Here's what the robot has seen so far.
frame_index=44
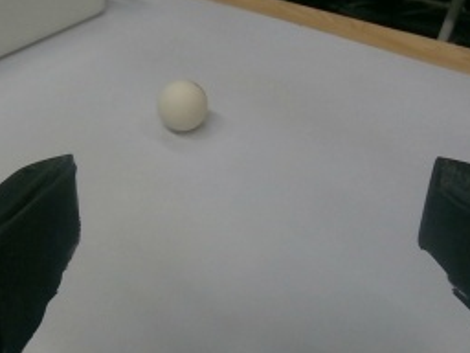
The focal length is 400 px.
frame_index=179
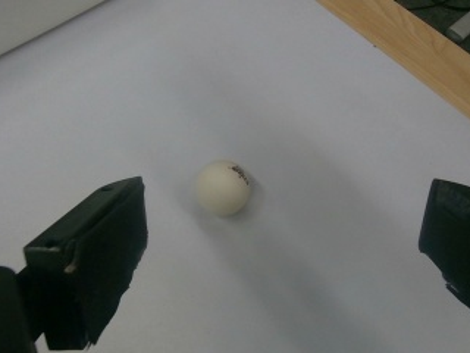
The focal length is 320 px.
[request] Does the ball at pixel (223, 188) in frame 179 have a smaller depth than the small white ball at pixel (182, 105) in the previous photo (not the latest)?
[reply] Yes.
